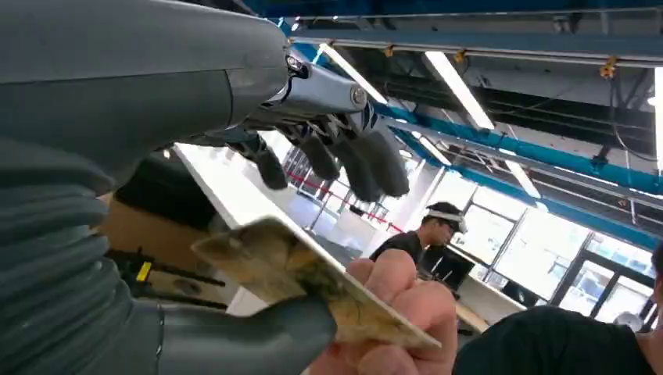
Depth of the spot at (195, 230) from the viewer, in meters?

Around 0.790 meters

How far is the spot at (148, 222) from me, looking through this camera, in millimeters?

Around 745 millimeters

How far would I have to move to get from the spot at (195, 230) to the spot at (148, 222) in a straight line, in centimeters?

Around 10.2 centimeters

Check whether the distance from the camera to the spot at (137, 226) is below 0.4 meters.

No

